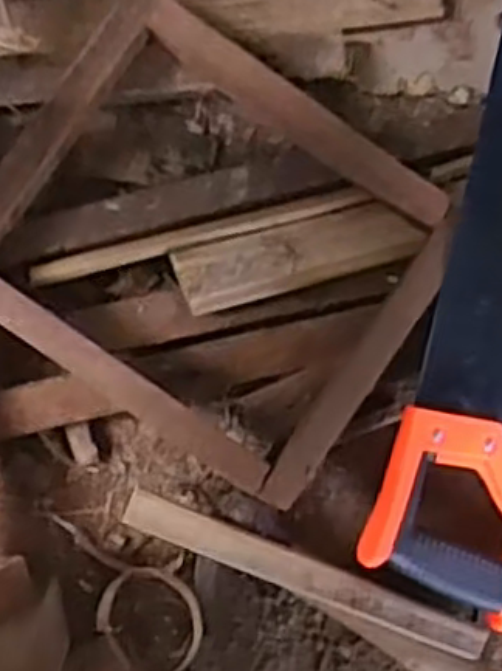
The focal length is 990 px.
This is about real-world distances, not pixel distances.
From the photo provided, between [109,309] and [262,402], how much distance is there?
106mm

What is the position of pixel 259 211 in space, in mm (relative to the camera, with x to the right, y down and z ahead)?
(6, -74, 609)

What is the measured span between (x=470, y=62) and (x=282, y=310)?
201 millimetres

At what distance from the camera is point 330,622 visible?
0.629m

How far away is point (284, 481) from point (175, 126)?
23.0cm

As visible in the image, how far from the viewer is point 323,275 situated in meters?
0.601

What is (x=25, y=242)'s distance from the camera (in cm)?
61.3

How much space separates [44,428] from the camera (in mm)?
608

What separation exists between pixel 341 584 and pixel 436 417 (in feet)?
0.389

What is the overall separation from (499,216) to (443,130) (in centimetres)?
8.3

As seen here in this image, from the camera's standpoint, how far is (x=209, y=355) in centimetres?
61.0

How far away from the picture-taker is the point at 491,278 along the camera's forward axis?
0.580m

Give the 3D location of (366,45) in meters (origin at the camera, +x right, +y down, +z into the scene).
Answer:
(0.074, -0.182, 0.643)

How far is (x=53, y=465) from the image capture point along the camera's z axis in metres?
0.619

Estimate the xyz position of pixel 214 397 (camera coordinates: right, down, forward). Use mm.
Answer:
(-22, 38, 614)

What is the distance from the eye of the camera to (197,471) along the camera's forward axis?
0.628 meters

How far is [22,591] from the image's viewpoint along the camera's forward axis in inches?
21.17
